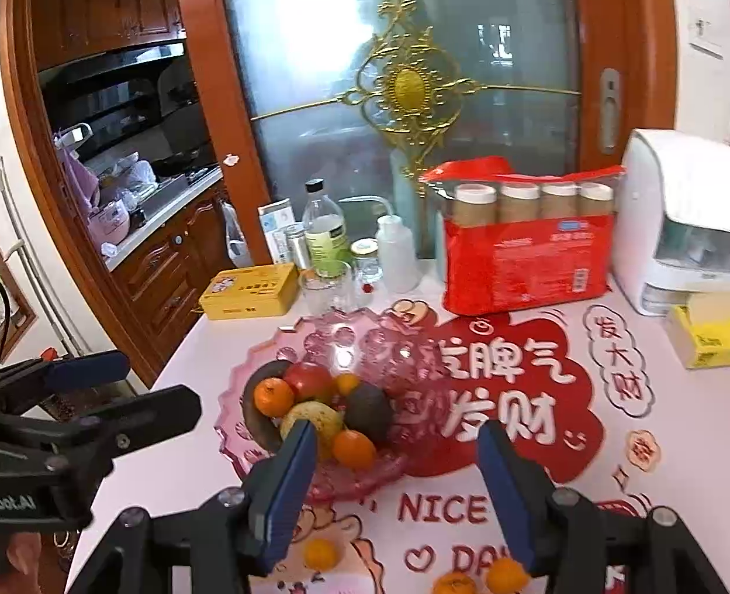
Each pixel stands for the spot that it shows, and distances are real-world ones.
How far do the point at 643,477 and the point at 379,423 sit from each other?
1.037ft

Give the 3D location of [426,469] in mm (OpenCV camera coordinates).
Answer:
(65, 187, 352)

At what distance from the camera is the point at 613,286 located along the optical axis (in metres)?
0.527

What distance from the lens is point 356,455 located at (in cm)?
32.8

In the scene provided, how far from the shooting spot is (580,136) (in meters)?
0.499

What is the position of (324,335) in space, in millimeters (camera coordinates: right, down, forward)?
(-57, 53, 490)

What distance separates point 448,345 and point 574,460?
0.784ft

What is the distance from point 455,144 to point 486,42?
19.8 cm

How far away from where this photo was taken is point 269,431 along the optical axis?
373mm

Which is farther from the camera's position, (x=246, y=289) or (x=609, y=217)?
(x=246, y=289)

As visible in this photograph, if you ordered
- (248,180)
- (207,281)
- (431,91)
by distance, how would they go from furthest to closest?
1. (207,281)
2. (248,180)
3. (431,91)

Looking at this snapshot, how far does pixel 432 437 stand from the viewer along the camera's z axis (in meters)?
0.378

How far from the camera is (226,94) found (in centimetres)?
56.4

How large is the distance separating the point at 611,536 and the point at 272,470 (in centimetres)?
8.7

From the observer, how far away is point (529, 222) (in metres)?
0.442

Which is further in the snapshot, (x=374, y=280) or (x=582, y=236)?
(x=374, y=280)

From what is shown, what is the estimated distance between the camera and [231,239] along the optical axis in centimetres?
181.2

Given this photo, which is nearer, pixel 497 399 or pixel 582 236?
pixel 497 399

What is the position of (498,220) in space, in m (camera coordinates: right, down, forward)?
(0.177, -0.105, 0.451)

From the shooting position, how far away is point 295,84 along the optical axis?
1.858ft

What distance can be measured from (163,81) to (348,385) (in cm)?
231.0

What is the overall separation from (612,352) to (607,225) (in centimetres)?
19.1

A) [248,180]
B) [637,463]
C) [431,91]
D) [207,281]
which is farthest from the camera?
[207,281]
